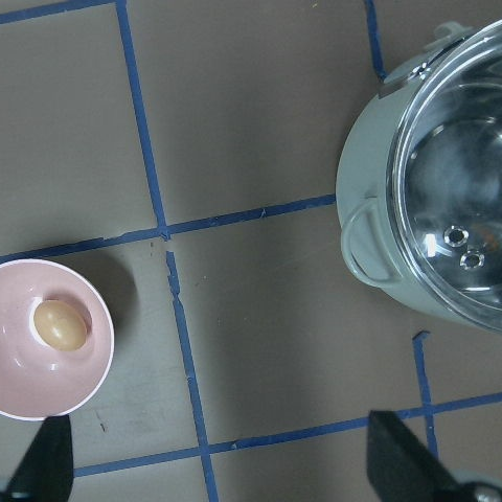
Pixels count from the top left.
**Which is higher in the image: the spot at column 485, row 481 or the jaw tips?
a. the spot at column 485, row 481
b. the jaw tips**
b

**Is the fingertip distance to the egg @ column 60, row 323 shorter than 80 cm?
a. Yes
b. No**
a

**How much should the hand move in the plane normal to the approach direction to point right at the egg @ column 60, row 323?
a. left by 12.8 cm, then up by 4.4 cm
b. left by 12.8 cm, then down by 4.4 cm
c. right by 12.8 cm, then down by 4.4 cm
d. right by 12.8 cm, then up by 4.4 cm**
b

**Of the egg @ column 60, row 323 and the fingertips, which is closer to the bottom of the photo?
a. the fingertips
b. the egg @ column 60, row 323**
a

